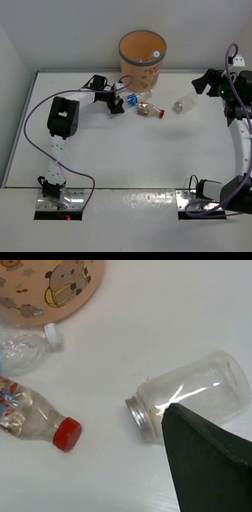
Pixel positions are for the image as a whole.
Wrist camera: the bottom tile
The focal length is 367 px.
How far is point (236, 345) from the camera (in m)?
0.466
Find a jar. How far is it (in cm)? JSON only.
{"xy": [192, 393], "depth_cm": 39.4}
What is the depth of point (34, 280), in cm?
45.4
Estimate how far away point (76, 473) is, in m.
0.455
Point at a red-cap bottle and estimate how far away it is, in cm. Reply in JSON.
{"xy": [20, 411], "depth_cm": 47.7}
